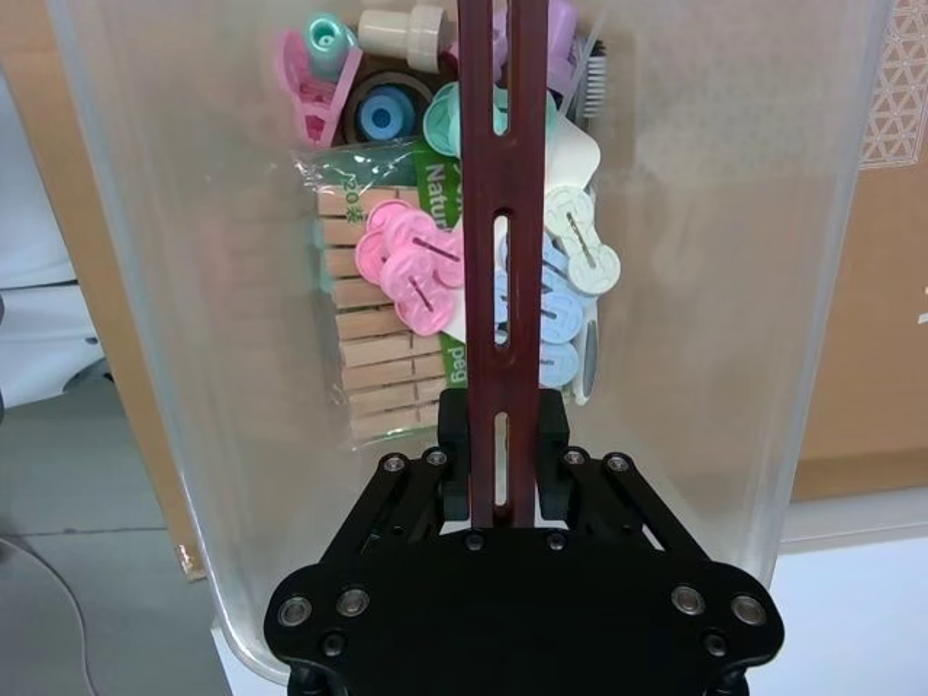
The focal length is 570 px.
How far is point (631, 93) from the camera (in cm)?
28.7
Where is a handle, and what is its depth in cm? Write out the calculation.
Pixel: (503, 173)
Endpoints: (464, 263), (541, 263)
Span in the image = 541 - 464 = 77 px
Actual span ≈ 2.0 cm
Depth = focal length · actual span / span in the image = 570 · 2.0 / 77 = 14.8 cm
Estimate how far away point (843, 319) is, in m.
0.34
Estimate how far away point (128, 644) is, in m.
1.04
